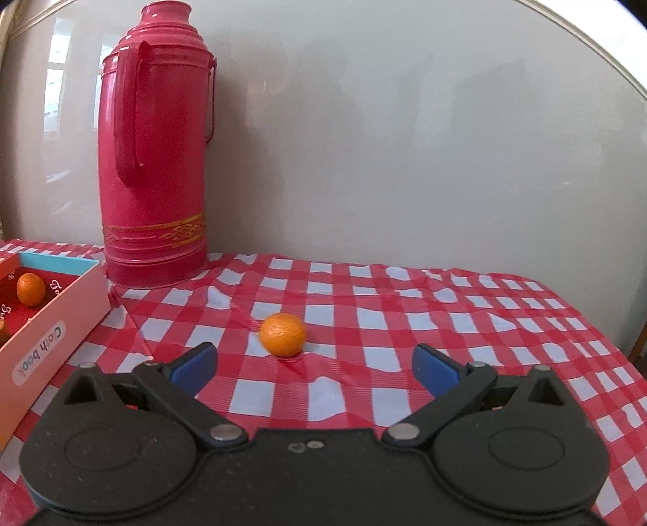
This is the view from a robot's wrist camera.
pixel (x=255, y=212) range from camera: 17.2 inches
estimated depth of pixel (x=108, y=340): 9.0 inches
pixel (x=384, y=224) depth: 17.4 inches
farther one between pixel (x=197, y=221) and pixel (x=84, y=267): Pixel (x=197, y=221)
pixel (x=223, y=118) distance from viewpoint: 15.0 inches
